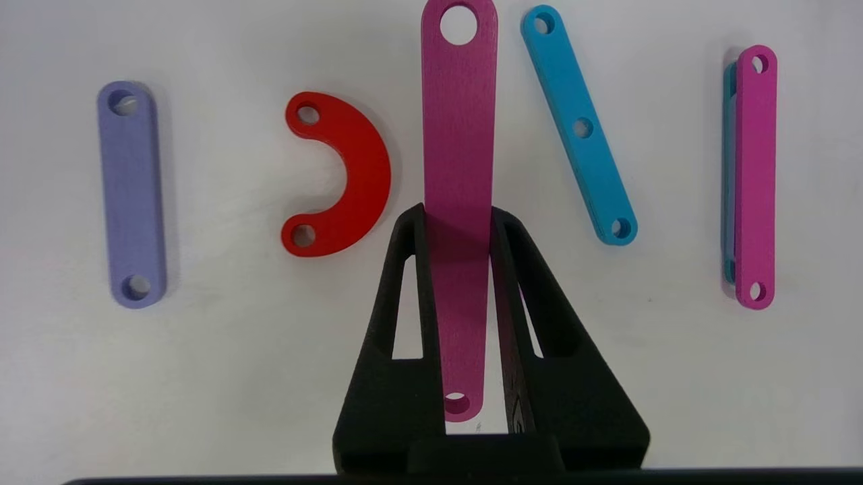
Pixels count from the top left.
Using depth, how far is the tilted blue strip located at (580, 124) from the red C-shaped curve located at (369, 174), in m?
0.103
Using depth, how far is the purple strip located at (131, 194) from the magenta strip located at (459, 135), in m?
0.135
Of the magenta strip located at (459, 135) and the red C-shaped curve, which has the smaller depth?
magenta strip
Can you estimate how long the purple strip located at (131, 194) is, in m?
0.088
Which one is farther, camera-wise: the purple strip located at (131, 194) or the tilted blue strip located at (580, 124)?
tilted blue strip
